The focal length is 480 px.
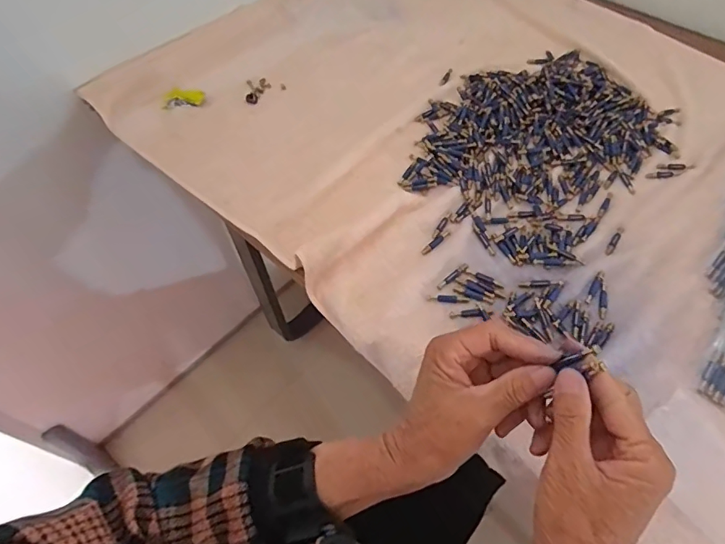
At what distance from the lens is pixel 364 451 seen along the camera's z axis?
313mm

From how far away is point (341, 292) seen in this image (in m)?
0.47

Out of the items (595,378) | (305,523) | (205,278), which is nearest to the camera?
(595,378)

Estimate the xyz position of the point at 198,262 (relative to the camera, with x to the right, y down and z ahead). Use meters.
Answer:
(-0.322, -0.021, 0.988)

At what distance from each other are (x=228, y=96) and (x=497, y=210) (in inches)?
15.39

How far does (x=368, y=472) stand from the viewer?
310 mm

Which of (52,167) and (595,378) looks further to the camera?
(52,167)

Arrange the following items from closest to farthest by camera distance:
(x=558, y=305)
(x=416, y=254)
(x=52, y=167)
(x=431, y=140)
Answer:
(x=558, y=305) < (x=416, y=254) < (x=431, y=140) < (x=52, y=167)

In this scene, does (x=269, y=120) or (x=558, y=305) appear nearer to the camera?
(x=558, y=305)

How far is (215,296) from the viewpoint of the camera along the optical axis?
117.4 centimetres

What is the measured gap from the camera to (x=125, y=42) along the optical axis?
2.328 ft

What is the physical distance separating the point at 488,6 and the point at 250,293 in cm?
86.5

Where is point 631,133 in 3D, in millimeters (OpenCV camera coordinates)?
(329, -169, 556)

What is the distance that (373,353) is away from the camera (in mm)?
447

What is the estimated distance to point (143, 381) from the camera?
3.646ft

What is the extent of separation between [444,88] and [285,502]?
0.52 meters

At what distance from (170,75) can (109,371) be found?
25.66 inches

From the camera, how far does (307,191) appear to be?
1.761 ft

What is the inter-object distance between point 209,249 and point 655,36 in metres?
0.86

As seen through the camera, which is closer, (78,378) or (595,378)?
(595,378)

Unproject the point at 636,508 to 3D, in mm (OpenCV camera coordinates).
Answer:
(142, 122, 246)

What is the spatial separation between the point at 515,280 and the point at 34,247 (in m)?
0.75

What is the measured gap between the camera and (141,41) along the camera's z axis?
0.77 meters
